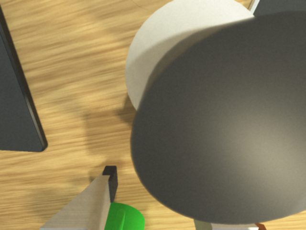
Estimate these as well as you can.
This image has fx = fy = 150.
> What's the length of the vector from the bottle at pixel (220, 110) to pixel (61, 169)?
Straight line: 235 mm.
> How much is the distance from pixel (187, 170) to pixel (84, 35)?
Looks like 145 mm.
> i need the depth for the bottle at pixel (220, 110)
Estimated at 17 mm.
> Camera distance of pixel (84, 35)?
I'd say 130 mm.
